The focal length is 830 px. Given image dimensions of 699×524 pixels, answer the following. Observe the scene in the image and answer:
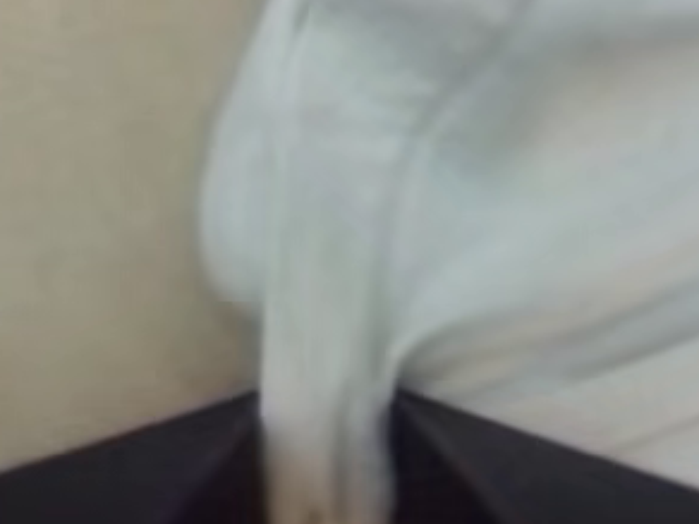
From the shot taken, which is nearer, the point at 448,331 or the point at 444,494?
the point at 444,494

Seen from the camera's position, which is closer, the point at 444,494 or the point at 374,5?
the point at 444,494

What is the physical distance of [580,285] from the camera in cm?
11.7

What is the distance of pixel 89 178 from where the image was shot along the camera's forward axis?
122 mm

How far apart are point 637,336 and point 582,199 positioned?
0.02 metres

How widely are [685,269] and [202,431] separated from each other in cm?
7.6

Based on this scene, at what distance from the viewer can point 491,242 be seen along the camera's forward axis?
0.387 feet

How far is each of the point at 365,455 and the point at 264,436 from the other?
0.01 metres

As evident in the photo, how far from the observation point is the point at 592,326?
11.8cm

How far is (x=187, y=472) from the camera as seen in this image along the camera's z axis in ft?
0.23

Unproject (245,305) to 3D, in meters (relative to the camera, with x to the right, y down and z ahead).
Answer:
(-0.015, 0.006, 0.118)

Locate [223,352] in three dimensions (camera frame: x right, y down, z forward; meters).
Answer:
(-0.018, 0.014, 0.121)

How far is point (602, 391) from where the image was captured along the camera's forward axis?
0.388 ft

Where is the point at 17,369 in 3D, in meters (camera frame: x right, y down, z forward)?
(-0.050, 0.017, 0.118)

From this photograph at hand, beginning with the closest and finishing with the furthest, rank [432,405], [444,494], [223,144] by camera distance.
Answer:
1. [444,494]
2. [432,405]
3. [223,144]

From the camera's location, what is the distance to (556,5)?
11.7cm

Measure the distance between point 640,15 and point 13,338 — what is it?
0.355 feet

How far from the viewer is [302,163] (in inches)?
4.55

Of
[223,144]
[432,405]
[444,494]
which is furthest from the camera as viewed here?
[223,144]

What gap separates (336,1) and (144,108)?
0.03 metres

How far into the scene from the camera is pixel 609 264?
0.12 m

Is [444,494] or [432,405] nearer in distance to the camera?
[444,494]

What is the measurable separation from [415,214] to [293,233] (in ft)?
0.06
